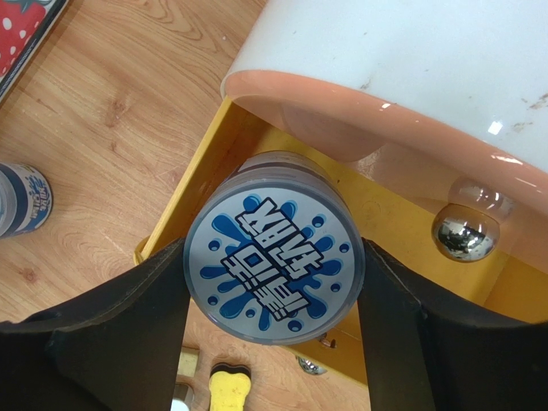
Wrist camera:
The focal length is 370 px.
closest to cam between the round canister near (273, 257) and pixel (492, 276)? The round canister near (273, 257)
For my depth test, please say which of pixel (529, 230) and the yellow drawer near (198, 171) is the farther object. The yellow drawer near (198, 171)
dist the yellow drawer near (198, 171) to the round canister near (273, 257)? 67 millimetres
Looking at this photo, what's the depth of pixel (410, 367)? 81 millimetres
